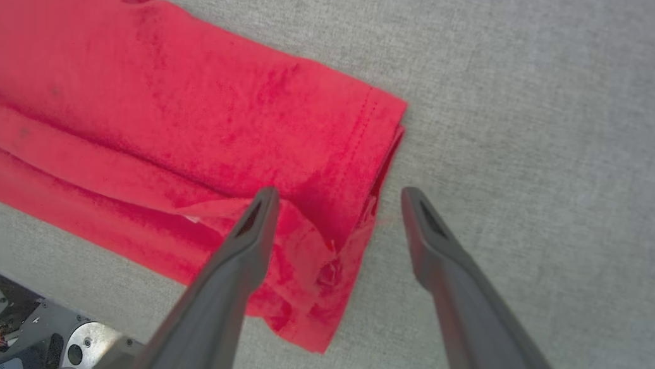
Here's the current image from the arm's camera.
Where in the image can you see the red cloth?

(185, 100)

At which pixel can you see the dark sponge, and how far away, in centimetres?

I'd need a view that shows the dark sponge, and this one doesn't.

